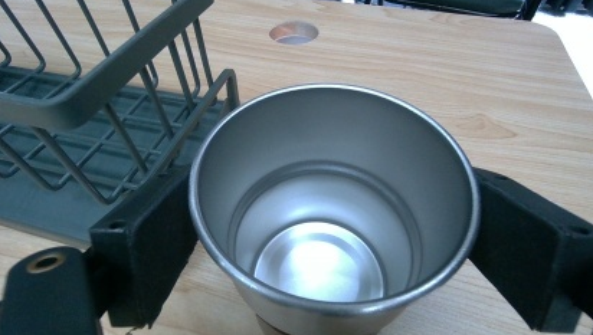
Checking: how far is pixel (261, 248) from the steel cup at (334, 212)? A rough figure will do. 0.03 metres.
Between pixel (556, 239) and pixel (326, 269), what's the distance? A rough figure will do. 0.08 metres.
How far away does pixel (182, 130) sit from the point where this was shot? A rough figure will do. 0.13 metres.
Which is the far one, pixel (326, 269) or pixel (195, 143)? Pixel (195, 143).
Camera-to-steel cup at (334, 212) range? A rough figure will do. 0.13 metres.
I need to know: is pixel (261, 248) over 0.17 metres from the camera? Nope.
